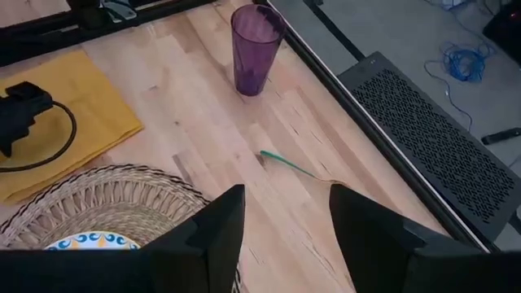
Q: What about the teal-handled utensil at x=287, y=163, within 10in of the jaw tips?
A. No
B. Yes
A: A
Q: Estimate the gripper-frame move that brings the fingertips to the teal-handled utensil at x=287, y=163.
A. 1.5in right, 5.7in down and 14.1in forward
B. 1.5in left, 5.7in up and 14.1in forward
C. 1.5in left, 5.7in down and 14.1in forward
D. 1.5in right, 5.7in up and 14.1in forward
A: A
